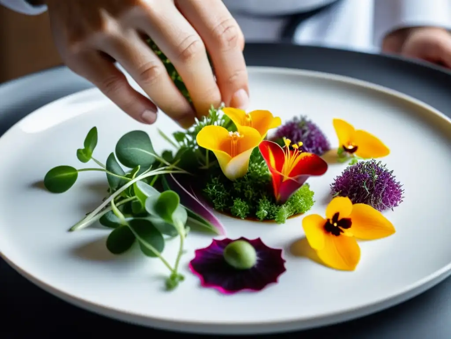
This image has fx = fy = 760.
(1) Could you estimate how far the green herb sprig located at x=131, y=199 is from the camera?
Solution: Looks like 18.8 in.
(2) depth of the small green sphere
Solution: It's about 16.8 in away.
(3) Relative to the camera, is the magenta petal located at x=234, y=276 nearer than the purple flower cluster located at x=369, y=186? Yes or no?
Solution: yes
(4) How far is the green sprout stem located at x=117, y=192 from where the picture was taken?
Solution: Roughly 18.8 in.
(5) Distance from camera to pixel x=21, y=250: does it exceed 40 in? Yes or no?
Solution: no
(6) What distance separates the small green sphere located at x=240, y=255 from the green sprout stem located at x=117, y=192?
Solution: roughly 3.8 in
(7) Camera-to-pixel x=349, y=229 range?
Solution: I'd say 17.9 in.
